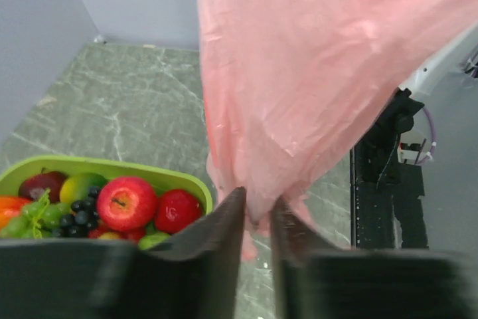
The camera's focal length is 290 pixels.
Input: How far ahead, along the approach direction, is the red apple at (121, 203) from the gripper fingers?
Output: 12cm
